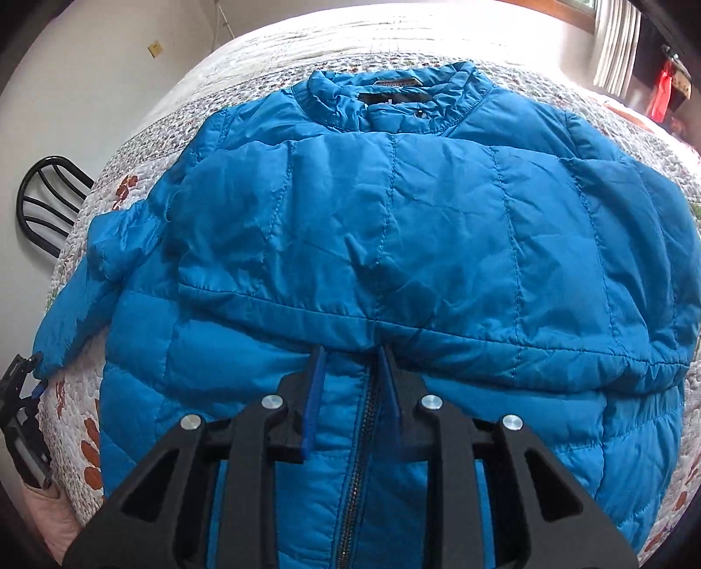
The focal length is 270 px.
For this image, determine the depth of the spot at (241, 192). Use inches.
around 5.8 inches

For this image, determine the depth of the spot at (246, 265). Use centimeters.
around 14.0 centimeters

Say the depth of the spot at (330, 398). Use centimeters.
around 11.5 centimeters

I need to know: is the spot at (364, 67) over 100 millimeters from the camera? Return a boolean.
true

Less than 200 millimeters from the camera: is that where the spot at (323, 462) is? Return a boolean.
true

